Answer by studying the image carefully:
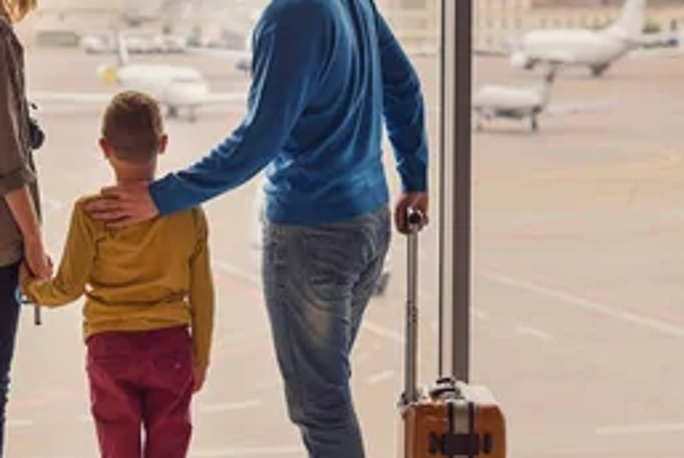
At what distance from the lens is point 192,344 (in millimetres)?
3093

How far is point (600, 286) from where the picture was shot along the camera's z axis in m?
33.1

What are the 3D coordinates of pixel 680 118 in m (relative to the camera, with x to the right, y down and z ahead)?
(6.60, -2.19, 31.99)

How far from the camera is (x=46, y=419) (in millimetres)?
13054

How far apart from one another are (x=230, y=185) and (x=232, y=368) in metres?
13.5

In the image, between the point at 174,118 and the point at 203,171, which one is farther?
the point at 174,118

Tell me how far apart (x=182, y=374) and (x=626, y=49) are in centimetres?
407

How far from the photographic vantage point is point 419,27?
389 cm

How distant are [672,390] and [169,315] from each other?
21.9 m

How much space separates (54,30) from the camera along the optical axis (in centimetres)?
387

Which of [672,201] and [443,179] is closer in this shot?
[443,179]

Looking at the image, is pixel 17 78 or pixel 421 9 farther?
pixel 421 9

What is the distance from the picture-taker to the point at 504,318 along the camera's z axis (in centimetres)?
2405

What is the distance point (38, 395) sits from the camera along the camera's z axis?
703 inches

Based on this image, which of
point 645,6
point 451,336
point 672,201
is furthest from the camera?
point 672,201

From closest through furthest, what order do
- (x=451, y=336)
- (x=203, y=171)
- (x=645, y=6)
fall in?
(x=203, y=171) → (x=451, y=336) → (x=645, y=6)

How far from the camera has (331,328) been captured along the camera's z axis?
314 centimetres

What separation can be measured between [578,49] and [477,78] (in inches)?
122

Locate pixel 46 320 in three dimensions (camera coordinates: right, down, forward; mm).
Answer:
(-3112, 978, 16641)

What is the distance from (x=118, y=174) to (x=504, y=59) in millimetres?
1617

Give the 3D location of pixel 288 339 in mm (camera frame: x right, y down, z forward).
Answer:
(-105, 216, 3144)

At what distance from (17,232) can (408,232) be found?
82cm

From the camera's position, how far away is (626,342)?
30.4 meters
